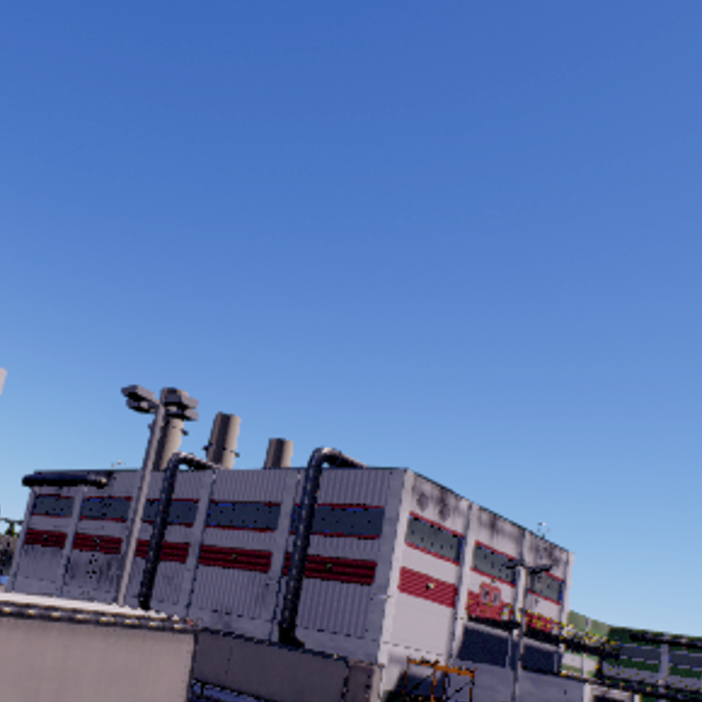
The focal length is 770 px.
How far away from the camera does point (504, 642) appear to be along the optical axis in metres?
53.9

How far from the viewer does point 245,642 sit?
37.6m

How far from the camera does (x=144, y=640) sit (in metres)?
11.1

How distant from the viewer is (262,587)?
48359 mm

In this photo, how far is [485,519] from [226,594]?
59.4 ft

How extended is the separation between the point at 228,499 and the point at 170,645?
4249cm

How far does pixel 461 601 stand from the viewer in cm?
4931

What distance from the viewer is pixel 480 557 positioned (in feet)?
172

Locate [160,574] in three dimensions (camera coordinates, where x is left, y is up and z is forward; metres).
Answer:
(14.09, -16.76, 54.21)

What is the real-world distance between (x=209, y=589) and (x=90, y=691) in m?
42.7

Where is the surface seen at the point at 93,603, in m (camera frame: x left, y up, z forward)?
(4.61, -4.56, 12.83)

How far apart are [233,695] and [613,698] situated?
22579 mm

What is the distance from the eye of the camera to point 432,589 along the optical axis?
1854 inches

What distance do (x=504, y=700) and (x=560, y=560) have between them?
18.9 meters

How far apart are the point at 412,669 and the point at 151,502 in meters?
24.5

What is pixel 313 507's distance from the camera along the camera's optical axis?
1840 inches

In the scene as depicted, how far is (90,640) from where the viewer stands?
1036 centimetres

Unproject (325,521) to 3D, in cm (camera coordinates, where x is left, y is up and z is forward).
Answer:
(174, -1090, 4777)
